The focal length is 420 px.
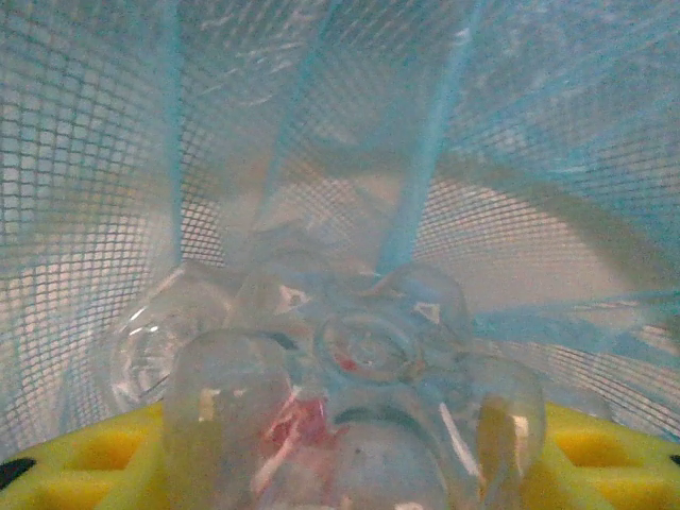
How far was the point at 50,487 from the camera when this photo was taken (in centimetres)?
5.8

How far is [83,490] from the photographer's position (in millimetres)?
58

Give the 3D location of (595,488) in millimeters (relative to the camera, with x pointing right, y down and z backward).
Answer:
(34, 31, -56)

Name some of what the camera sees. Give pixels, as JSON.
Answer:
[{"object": "clear bottle", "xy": [351, 393]}, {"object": "bag", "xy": [425, 149]}]

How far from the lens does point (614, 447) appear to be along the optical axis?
0.07 meters

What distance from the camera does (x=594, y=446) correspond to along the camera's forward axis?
7.1 cm

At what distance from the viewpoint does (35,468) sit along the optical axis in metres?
0.06

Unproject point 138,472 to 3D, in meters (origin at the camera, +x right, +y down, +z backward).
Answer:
(-0.030, 0.031, -0.060)

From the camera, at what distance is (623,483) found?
5.8 centimetres

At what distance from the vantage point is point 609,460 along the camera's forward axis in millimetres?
70

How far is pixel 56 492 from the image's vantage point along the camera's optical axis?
0.06 metres

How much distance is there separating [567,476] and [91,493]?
0.219 ft
